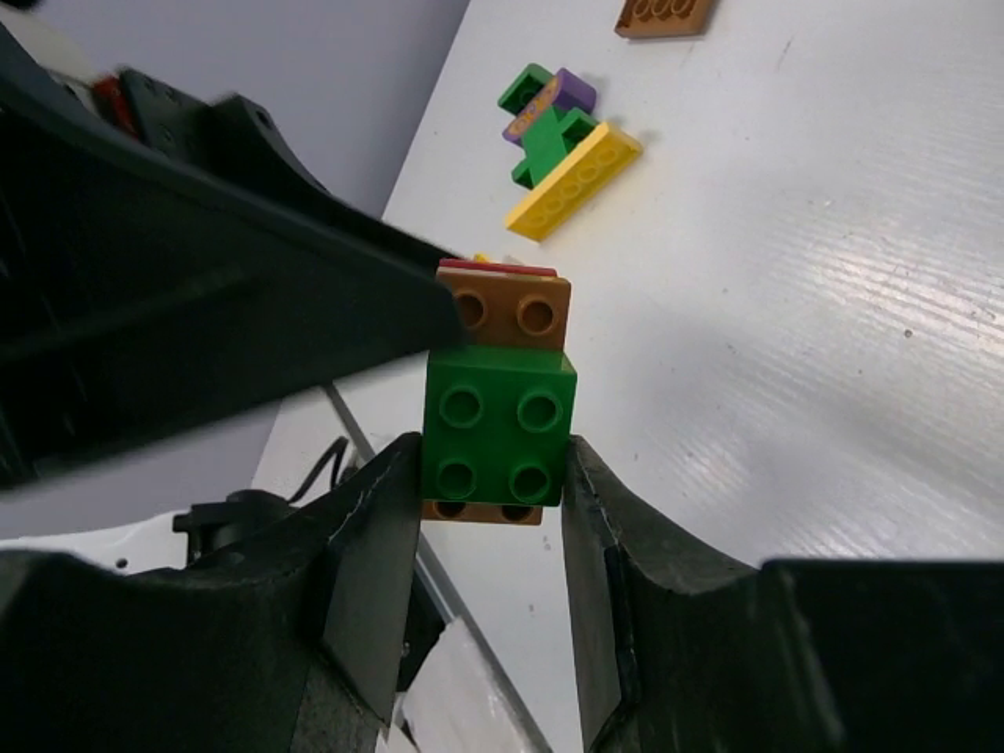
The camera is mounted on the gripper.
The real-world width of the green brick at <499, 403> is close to 0.031 meters.
